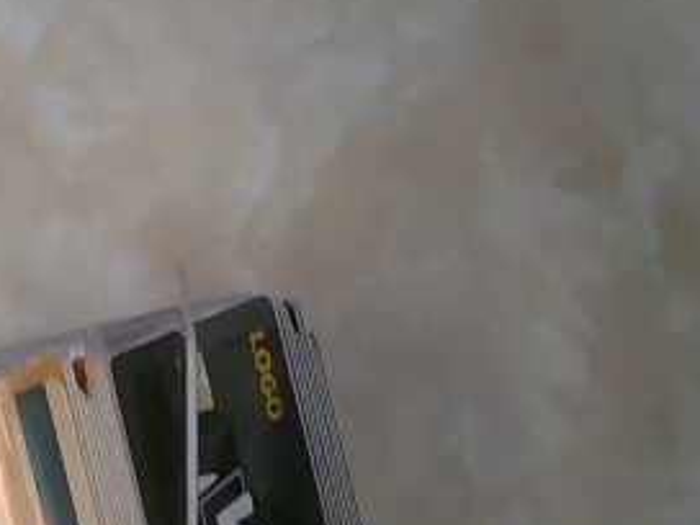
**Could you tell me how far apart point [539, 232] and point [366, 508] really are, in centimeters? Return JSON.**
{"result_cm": 8.9}

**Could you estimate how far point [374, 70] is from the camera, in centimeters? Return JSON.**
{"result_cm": 27.9}

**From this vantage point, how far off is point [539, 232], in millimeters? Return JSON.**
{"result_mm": 287}

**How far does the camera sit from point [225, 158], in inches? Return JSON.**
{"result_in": 10.2}

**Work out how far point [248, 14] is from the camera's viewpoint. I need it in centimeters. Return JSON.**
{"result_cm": 26.9}

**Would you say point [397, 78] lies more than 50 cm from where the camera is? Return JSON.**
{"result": false}

